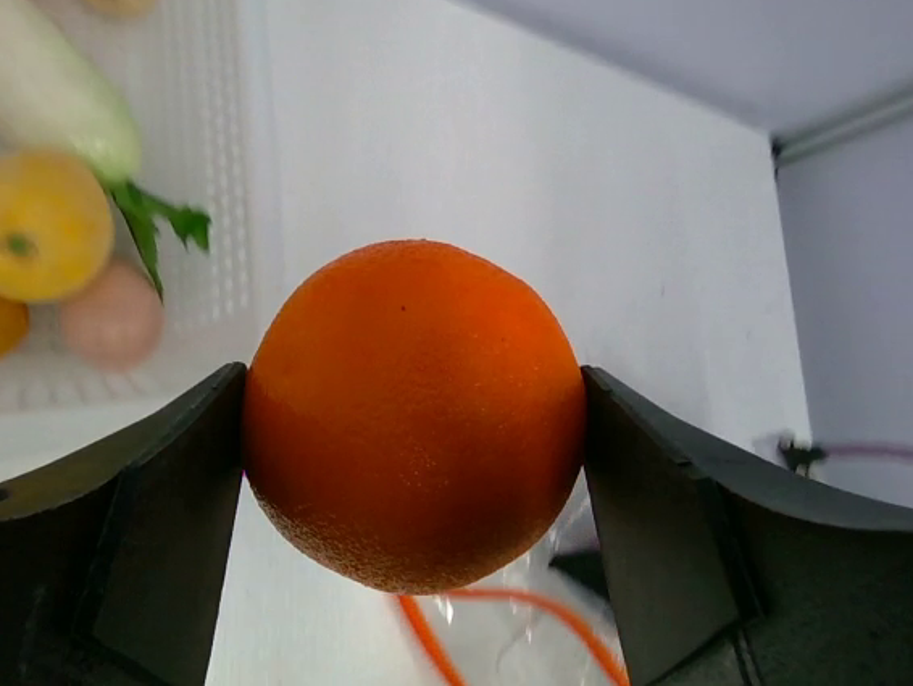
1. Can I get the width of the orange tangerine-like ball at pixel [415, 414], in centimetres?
Approximately 6.6 cm.
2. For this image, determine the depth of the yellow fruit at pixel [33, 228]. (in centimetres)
The depth is 25.6 cm.
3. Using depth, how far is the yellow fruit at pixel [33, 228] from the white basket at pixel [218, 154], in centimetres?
About 9.4 cm, straight-line.
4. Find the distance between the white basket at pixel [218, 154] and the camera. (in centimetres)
Estimated at 31.7 cm.
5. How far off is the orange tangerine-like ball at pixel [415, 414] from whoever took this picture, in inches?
The orange tangerine-like ball at pixel [415, 414] sits about 4.1 in away.
